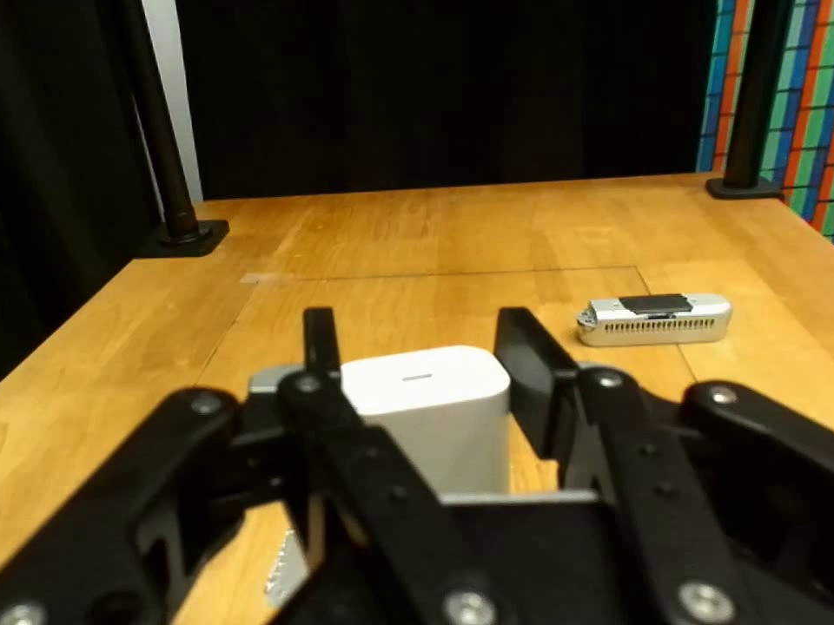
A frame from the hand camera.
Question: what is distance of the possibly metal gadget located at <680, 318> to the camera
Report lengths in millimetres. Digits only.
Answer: 400

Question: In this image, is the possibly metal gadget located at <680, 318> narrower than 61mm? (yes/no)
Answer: yes

